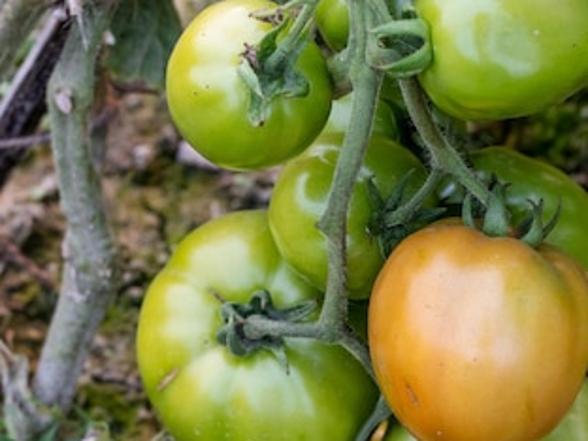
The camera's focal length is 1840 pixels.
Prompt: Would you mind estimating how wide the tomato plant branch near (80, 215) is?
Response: 1.4 cm

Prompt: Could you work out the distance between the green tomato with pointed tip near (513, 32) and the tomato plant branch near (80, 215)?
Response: 19.2 cm

